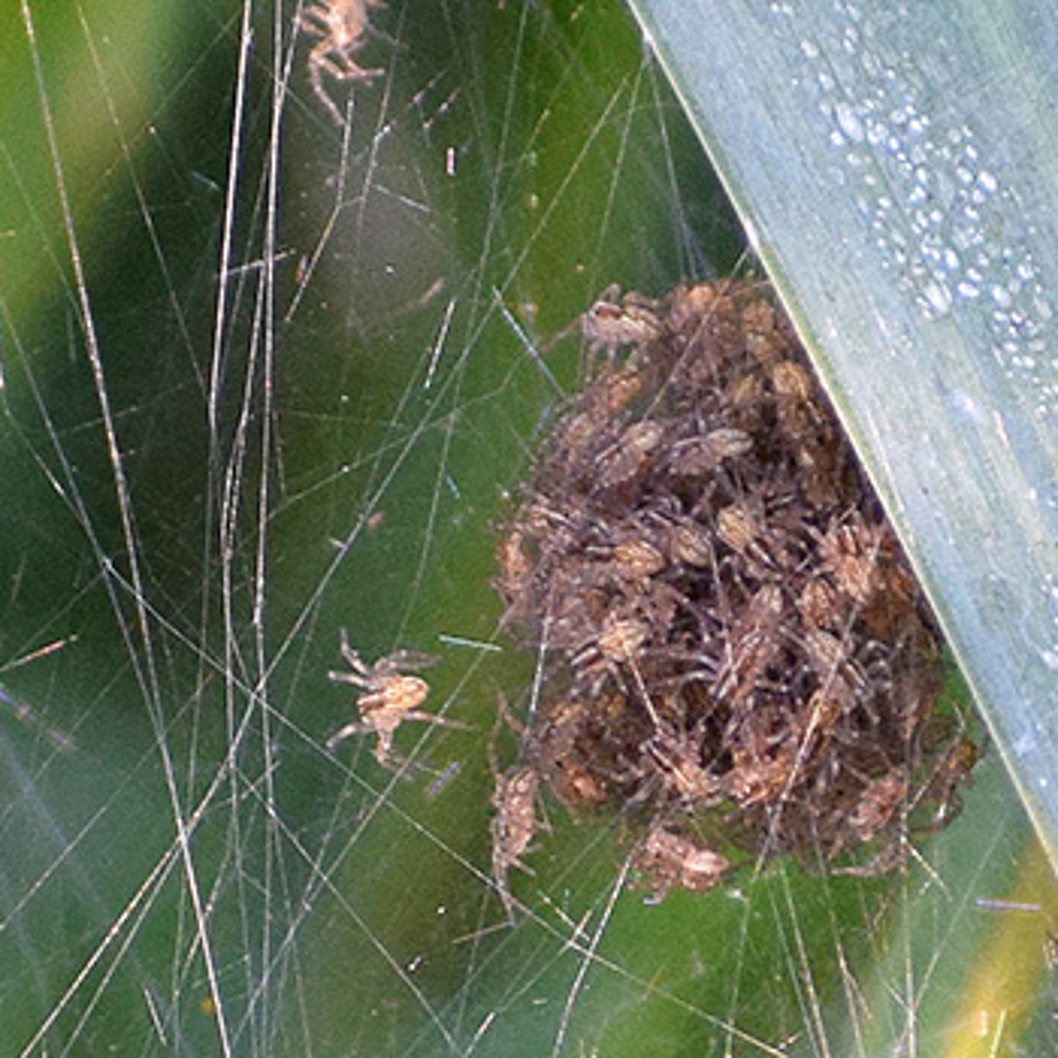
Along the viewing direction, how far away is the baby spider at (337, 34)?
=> 49 millimeters
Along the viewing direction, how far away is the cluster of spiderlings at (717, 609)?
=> 46 millimeters
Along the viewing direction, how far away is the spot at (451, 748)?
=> 50 millimeters
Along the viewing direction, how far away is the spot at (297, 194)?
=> 49 millimeters
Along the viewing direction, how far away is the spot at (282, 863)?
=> 50 millimeters
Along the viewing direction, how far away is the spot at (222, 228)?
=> 49 millimeters
